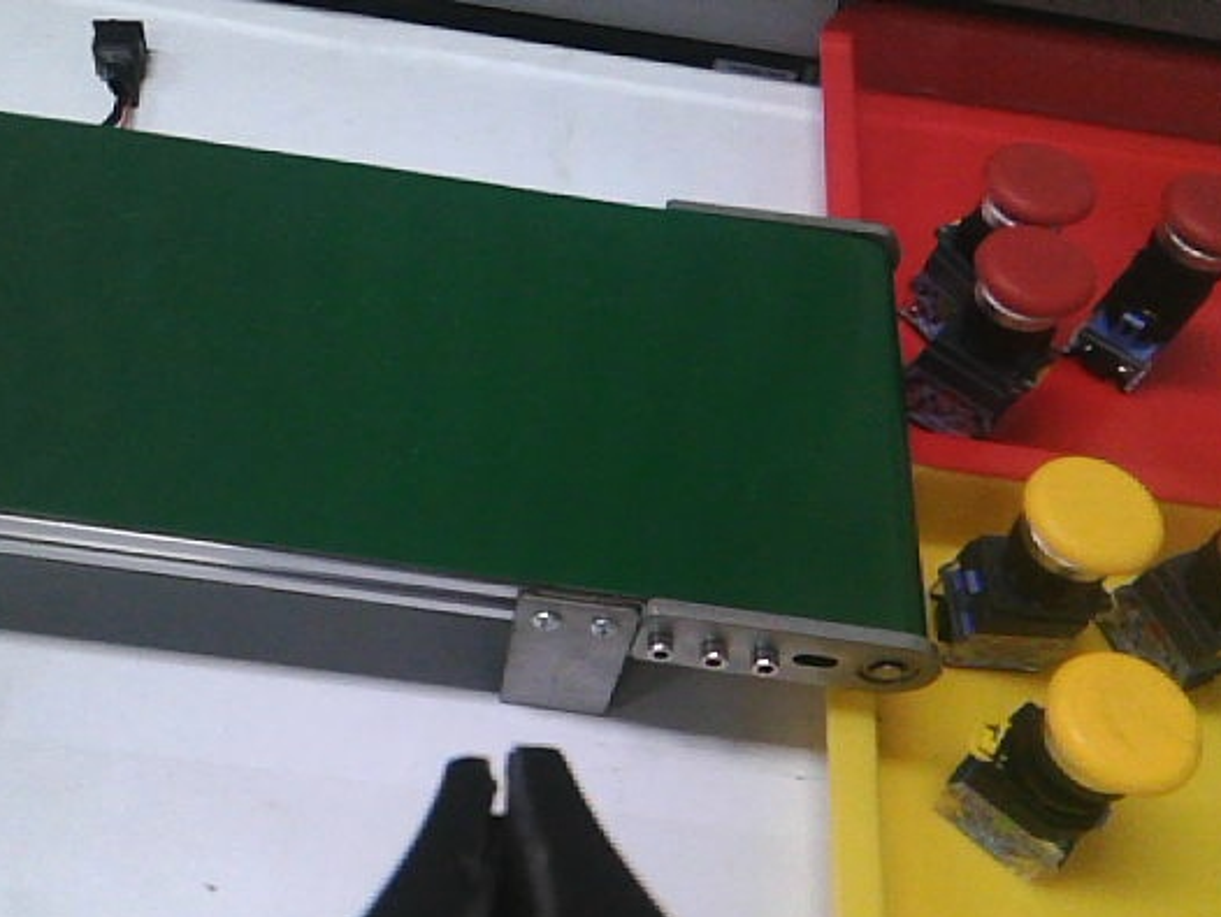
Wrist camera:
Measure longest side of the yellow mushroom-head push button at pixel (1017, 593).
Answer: about 8.1 cm
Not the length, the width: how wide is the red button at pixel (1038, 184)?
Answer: about 3.5 cm
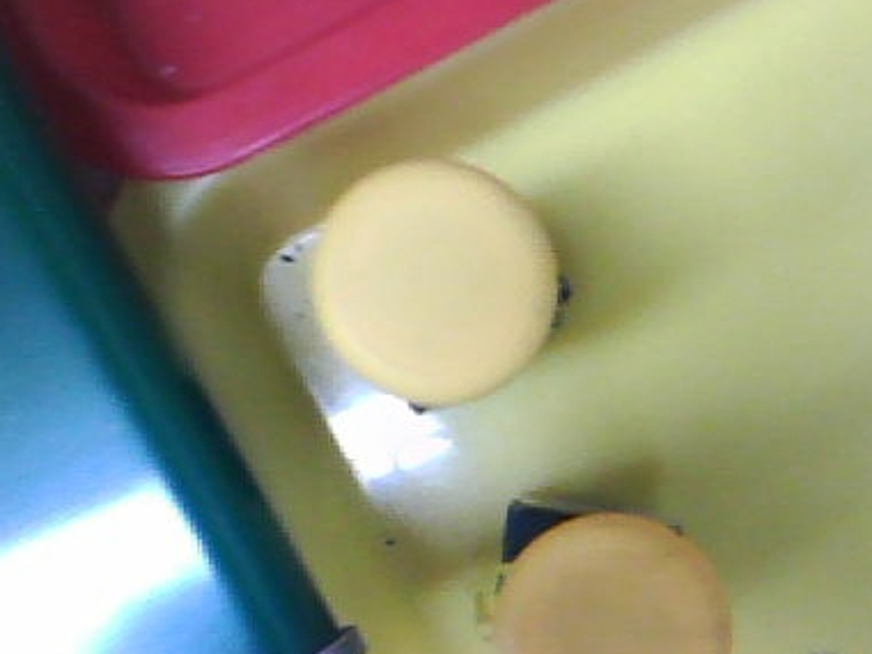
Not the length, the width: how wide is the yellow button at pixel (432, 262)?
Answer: about 3.9 cm
